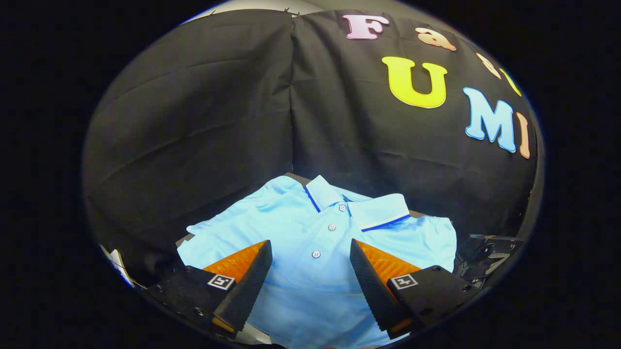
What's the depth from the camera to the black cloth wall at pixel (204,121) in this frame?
around 45.9 centimetres
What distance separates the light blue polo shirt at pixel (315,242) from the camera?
around 17.5 centimetres
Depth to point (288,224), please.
around 21.2 centimetres
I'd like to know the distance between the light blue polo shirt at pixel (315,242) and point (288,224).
around 5.4 centimetres
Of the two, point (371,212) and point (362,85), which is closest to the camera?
point (371,212)
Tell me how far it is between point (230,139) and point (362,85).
around 66.7 centimetres
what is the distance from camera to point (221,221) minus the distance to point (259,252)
around 9.3 centimetres
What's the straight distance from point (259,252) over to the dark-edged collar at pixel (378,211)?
around 16.0 centimetres
